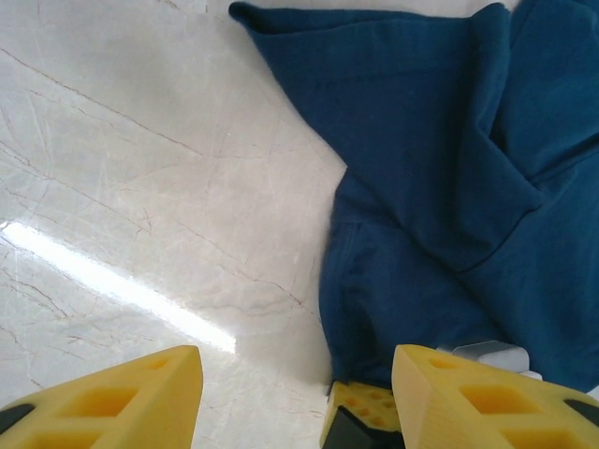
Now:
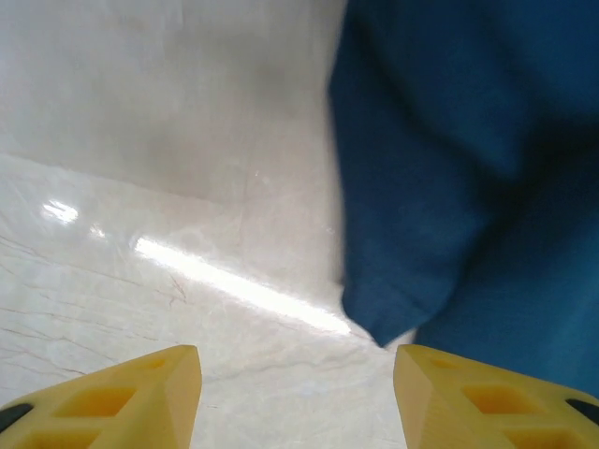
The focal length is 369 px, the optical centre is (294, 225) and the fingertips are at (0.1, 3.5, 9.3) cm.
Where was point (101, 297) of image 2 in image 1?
[76, 216]
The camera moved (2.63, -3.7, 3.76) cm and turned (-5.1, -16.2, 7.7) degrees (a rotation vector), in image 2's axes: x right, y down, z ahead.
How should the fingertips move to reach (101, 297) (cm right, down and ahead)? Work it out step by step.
Match in image 1: (76, 216)
Lens distortion: small
Corrected for the turn = (76, 216) rotated by (5.1, 16.2, -7.7) degrees = (197, 205)
Shift in x = 197 - 101 = 96 px
Pixels from centre = 197 - 294 = -97 px
Depth = (focal length * move right - pixels from centre * move ahead) / shift = (369 * 2.63 - (-97) * 3.76) / 96 = (970.47 - (-364.72)) / 96 = 1335.19 / 96 = 13.9 cm
Right of the camera = (x - centre x) * depth / focal length = (101 - 294) * 13.9 / 369 = -7.3 cm
Down from the camera = (y - centre y) * depth / focal length = (297 - 225) * 13.9 / 369 = 2.7 cm
Offset = (right, down, depth) - fingertips = (-7.3, 2.7, 13.9) - (0.1, 3.5, 9.3) = (-7.4, -0.8, 4.6) cm
Between the fingers? no
